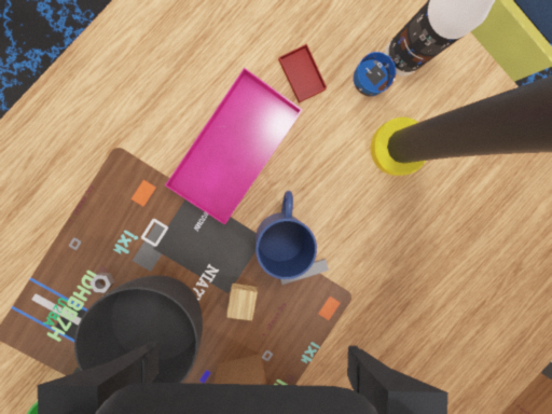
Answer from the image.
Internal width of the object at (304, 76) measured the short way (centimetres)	4.4
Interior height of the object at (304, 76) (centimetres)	1.0
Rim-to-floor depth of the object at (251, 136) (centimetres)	2.0
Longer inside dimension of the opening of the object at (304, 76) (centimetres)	6.9
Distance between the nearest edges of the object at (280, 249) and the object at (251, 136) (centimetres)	4.5
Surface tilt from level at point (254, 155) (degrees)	0
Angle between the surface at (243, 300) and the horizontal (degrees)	0
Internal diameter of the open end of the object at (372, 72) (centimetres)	5.6
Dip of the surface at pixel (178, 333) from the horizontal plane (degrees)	0
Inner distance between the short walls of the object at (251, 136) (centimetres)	20.3
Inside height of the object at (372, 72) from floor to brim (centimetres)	2.0
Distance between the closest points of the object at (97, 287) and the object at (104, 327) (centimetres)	1.4
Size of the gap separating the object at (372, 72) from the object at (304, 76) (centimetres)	4.6
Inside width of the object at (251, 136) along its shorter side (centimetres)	10.0
